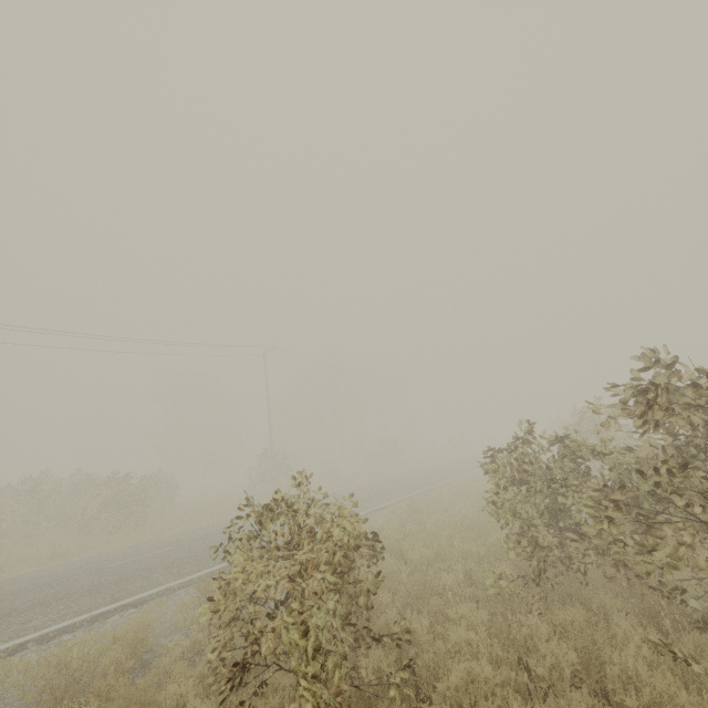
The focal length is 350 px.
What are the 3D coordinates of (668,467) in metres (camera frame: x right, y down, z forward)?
(3.73, 1.35, 4.20)

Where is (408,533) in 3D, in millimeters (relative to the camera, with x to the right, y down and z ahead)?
(1772, 5816, 11453)

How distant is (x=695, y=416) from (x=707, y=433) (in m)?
0.90

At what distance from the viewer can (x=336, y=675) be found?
3422 millimetres

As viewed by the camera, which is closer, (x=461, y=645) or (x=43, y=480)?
(x=461, y=645)

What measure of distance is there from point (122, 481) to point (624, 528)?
21.2 m

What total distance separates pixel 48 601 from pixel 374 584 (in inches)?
356

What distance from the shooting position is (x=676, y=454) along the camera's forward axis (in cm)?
468

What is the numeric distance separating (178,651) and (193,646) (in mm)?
211

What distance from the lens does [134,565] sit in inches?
414

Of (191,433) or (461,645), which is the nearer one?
(461,645)

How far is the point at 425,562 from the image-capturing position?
8000 millimetres

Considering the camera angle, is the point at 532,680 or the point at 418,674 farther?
the point at 418,674

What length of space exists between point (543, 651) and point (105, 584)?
33.5 ft

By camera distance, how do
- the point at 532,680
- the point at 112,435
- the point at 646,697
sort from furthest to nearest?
the point at 112,435
the point at 532,680
the point at 646,697

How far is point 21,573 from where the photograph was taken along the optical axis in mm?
11828

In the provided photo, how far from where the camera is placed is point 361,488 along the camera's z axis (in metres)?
23.0

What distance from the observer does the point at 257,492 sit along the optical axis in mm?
27719

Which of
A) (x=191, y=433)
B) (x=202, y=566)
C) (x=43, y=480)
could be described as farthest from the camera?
(x=191, y=433)

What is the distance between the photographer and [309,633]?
3484 millimetres
